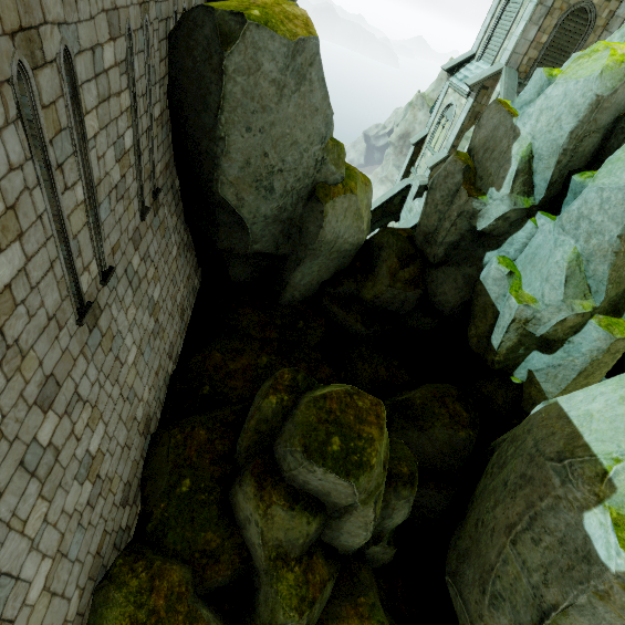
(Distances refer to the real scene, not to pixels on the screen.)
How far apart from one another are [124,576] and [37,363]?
4545mm

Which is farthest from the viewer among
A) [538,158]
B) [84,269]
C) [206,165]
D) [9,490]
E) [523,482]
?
[538,158]

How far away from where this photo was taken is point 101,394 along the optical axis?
6620mm

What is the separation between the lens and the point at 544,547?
566cm

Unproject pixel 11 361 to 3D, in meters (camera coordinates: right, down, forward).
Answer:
(-3.47, 0.55, 4.22)

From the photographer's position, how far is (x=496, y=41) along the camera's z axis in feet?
63.8

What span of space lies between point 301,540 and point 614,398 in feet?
20.6

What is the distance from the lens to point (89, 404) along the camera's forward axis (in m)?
6.21

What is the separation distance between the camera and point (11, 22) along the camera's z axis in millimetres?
3257

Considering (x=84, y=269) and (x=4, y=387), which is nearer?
(x=4, y=387)

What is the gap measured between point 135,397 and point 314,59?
8.58m

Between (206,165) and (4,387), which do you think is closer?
(4,387)

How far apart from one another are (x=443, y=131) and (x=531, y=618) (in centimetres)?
2467

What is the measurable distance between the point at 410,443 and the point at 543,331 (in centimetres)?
497

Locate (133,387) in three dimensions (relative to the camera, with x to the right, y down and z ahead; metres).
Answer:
(-3.96, 1.64, 8.04)

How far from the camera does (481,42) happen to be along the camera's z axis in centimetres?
2076

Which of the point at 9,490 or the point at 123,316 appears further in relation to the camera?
the point at 123,316

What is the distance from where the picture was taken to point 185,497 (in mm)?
8099

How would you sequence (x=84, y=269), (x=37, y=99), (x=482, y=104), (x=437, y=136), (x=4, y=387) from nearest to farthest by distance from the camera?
(x=37, y=99) < (x=4, y=387) < (x=84, y=269) < (x=482, y=104) < (x=437, y=136)

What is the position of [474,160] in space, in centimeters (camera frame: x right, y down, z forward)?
(515, -484, 1092)

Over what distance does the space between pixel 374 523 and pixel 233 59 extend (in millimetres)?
10001

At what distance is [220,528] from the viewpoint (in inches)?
309

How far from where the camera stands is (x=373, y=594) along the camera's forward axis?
8083 millimetres
